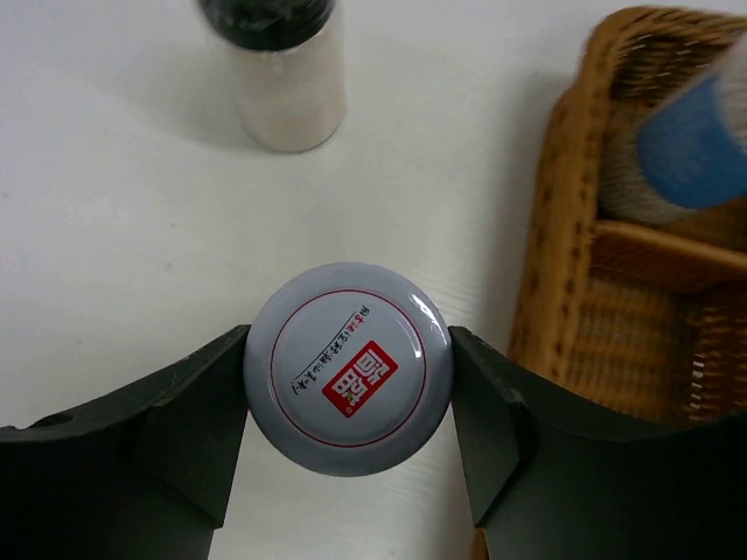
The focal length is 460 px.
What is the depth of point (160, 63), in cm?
27.6
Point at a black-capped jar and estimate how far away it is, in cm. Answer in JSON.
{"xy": [280, 58], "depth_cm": 18.7}
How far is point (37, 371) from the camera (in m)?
0.242
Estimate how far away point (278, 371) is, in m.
0.126
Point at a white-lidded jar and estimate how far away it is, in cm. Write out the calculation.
Location: (348, 350)
Edges: (348, 263), (348, 476)
Size in the image = 476 - 263 = 213 px
True size ≈ 6.0 cm
Depth = focal length · true size / size in the image = 460 · 6.0 / 213 = 13.0 cm
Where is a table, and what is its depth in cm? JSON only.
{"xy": [117, 233], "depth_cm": 25.7}
